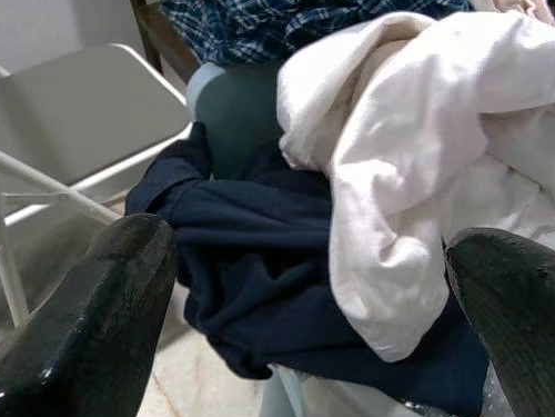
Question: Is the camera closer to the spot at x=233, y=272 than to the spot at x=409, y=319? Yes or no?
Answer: No

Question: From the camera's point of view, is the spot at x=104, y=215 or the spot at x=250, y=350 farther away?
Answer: Comparing the spot at x=250, y=350 with the spot at x=104, y=215, the object at greater depth is the spot at x=104, y=215.

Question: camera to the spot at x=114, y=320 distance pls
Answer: The camera is separated from the spot at x=114, y=320 by 6.6 cm.

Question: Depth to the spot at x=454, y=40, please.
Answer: In this image, the depth of the spot at x=454, y=40 is roughly 23.1 cm.

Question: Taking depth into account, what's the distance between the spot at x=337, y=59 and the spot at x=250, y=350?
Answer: The real-world distance between the spot at x=337, y=59 and the spot at x=250, y=350 is approximately 17.0 cm.

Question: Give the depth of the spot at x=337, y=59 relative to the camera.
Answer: The scene depth at the spot at x=337, y=59 is 24.1 cm.

